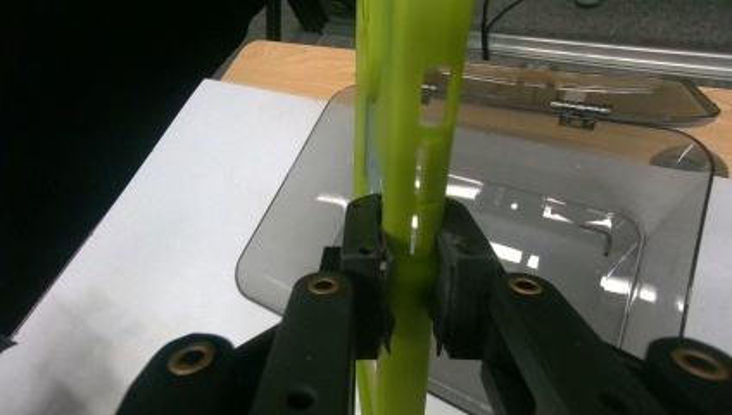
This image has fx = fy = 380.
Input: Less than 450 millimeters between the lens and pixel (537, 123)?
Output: yep
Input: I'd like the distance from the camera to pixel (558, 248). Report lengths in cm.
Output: Measured from the camera, pixel (558, 248) is 28 centimeters away.
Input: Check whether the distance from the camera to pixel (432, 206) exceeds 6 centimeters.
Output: yep
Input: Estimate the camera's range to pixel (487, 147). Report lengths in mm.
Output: Pixel (487, 147) sits 333 millimeters from the camera.
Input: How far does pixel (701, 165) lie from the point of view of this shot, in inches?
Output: Seen from the camera, pixel (701, 165) lies at a depth of 7 inches.
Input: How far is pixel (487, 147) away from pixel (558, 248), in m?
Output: The actual distance between pixel (487, 147) and pixel (558, 248) is close to 0.11 meters.
